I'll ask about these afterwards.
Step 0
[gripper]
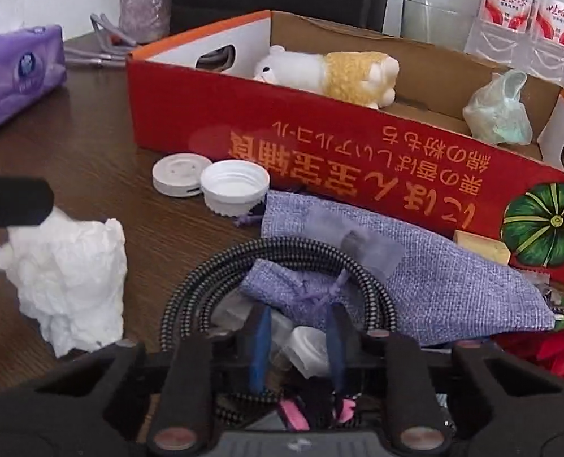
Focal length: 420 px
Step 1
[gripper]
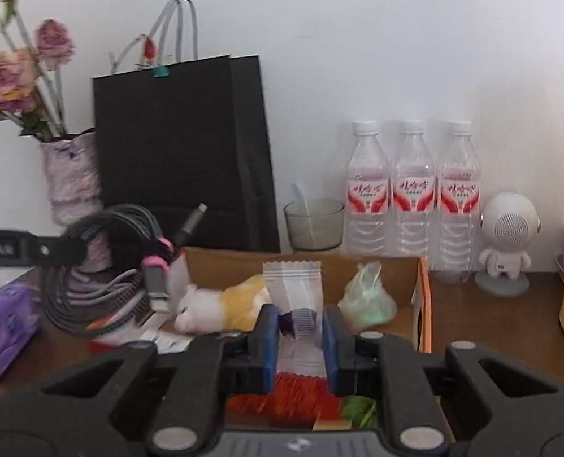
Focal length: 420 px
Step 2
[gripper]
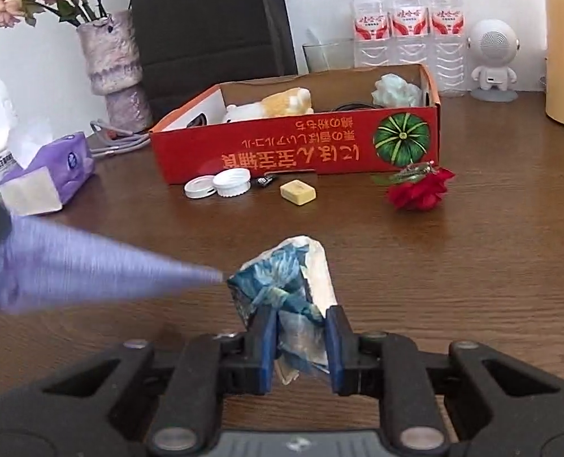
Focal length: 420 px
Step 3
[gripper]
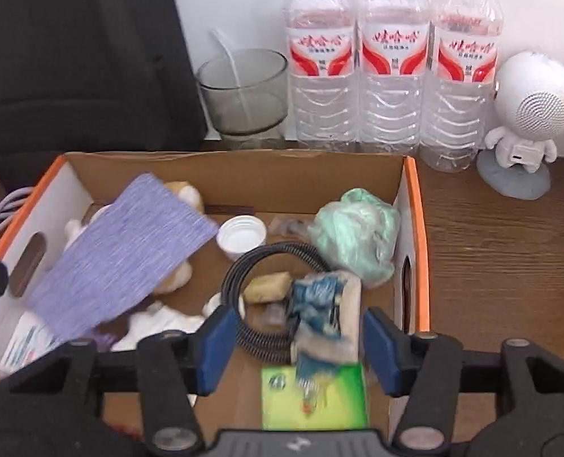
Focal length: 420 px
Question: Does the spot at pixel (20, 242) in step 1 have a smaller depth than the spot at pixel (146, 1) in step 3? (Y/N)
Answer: Y.

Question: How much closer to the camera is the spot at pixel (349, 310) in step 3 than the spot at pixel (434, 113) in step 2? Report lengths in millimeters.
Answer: 111 mm.

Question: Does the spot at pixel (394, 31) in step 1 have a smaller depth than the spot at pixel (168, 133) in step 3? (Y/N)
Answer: N.

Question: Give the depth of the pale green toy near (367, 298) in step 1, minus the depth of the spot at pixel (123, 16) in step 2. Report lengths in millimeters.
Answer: -201 mm.

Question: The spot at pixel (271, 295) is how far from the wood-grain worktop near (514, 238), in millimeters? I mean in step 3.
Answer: 216 mm.

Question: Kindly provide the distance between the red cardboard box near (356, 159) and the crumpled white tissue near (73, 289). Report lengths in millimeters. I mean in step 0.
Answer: 157 mm.

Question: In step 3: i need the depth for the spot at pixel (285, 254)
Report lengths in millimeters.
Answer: 346 mm.

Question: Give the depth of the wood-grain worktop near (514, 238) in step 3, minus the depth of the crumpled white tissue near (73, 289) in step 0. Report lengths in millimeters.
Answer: 188 mm.

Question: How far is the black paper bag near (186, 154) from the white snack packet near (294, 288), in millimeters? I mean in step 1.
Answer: 431 mm.

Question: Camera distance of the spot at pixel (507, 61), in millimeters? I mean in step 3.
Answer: 313 mm.

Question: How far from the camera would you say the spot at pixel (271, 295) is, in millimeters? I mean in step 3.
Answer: 300 mm.

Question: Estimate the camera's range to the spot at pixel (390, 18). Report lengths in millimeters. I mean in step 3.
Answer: 294 mm.

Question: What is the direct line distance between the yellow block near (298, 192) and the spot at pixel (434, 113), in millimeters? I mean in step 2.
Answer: 154 mm.

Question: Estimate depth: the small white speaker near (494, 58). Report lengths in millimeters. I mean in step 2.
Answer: 554 mm.

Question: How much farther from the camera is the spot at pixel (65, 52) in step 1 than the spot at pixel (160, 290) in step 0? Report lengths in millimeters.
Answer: 299 mm.

